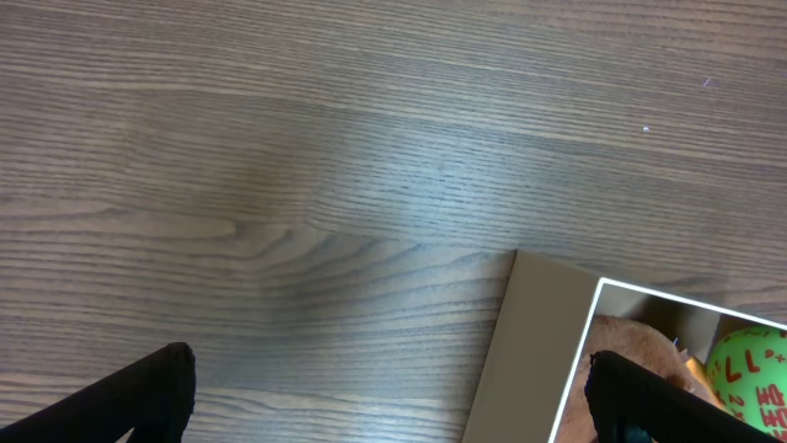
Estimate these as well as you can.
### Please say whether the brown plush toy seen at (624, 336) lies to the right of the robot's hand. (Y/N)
Y

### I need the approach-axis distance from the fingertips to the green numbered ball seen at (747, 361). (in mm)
Moving straight along its axis, the tool tip reaches the level of the green numbered ball seen at (747, 361) after 99 millimetres.

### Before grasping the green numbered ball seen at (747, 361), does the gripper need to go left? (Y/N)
N

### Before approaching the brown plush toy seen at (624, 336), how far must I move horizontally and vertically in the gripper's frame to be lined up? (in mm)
The sideways and vertical offset from the gripper's axis to the brown plush toy seen at (624, 336) is 139 millimetres right and 95 millimetres down.

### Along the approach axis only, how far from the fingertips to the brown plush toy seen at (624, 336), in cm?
The fingertips would draw even with the brown plush toy seen at (624, 336) after a forward move of 11.5 centimetres.

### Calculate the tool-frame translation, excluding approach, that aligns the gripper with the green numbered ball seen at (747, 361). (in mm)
The alignment correction needed for the green numbered ball seen at (747, 361) in the gripper's frame is 203 millimetres right and 99 millimetres down.

